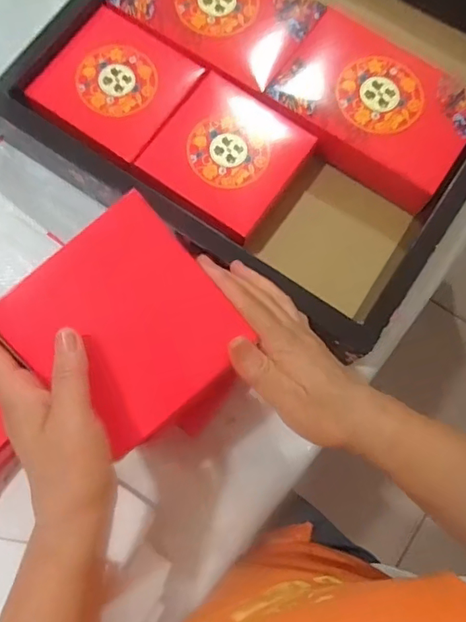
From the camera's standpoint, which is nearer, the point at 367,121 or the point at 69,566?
the point at 69,566

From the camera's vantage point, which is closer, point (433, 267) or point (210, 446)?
point (210, 446)

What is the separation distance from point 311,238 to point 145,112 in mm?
204

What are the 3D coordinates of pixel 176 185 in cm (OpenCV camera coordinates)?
(-5.5, -11.5, 48.7)

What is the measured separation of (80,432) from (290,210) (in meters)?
0.340

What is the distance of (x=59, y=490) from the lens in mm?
272

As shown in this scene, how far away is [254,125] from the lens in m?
0.512

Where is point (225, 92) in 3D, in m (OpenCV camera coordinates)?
(-0.010, -0.211, 0.522)

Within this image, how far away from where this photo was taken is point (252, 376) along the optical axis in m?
0.334

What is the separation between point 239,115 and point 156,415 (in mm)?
323

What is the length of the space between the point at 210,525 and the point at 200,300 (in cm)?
21.7

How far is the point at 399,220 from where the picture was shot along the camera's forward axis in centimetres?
54.2

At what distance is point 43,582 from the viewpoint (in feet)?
0.876

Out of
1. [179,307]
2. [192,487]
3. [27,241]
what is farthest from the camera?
[27,241]

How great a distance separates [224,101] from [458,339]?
34.25 inches

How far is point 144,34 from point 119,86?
0.063 m

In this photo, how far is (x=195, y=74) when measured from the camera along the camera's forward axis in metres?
0.523

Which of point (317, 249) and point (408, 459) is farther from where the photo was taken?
point (317, 249)

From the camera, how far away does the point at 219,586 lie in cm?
40.9

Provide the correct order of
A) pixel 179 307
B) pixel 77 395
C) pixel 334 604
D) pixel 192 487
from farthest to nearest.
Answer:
pixel 192 487 → pixel 179 307 → pixel 77 395 → pixel 334 604

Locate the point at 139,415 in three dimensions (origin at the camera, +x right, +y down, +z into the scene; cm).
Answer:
(-6.3, 7.0, 32.5)

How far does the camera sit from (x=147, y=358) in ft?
1.102

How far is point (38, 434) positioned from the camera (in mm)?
274
